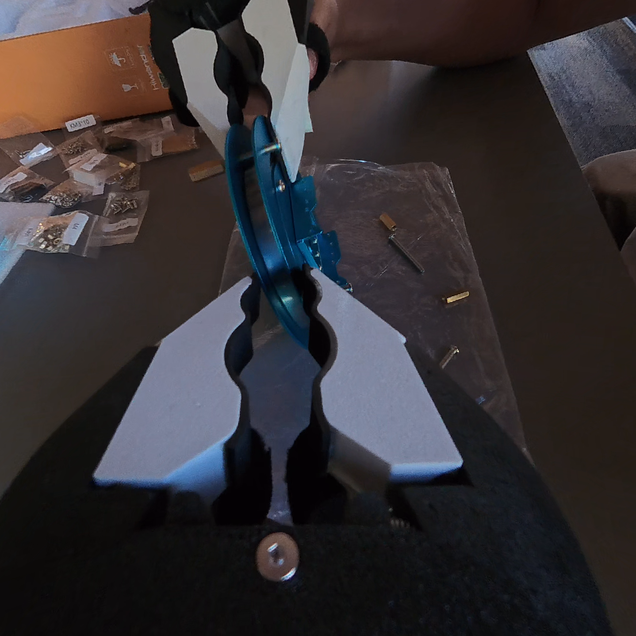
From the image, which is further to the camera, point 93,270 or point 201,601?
point 93,270

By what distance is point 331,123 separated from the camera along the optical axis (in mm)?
352

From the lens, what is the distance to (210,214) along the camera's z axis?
28.6 centimetres

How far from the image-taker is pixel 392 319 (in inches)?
9.01

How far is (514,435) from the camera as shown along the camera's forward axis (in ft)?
0.630

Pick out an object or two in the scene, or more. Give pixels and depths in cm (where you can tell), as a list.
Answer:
- clear plastic bag (389, 197)
- open orange box (22, 82): 32.5 cm

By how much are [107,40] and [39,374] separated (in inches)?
12.60

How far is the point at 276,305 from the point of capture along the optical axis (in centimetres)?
14.1

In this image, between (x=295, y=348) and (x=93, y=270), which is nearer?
(x=295, y=348)

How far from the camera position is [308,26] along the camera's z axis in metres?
0.191

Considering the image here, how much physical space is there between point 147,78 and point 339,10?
20.2cm

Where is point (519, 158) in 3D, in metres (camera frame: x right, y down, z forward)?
(0.166, -0.135, 0.314)

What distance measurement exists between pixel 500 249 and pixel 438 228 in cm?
4.3

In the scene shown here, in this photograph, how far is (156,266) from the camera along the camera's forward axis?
0.843 feet

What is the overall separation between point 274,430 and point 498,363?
131mm

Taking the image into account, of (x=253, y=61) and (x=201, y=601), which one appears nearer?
(x=201, y=601)

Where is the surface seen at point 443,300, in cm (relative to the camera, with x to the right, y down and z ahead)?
(7.8, -1.2, 23.7)

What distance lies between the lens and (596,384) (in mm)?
207
